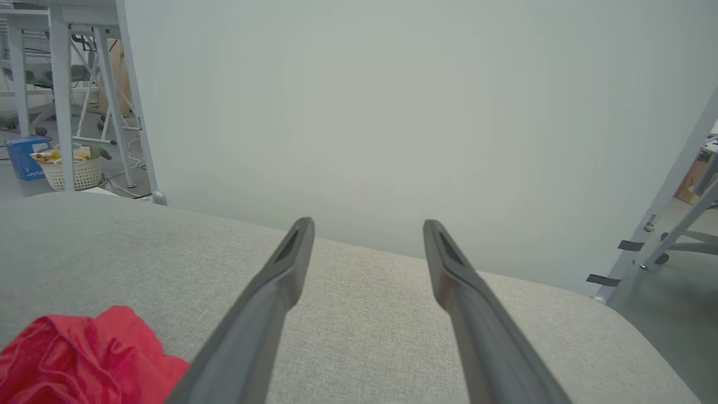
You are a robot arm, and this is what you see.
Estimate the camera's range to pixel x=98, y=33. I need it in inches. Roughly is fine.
44 inches.
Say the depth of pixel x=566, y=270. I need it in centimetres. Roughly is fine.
59 centimetres.
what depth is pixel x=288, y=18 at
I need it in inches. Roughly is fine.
21 inches.
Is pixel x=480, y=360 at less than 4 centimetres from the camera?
No.
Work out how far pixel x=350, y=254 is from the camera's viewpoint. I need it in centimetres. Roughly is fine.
43 centimetres.
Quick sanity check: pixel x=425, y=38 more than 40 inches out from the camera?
No.
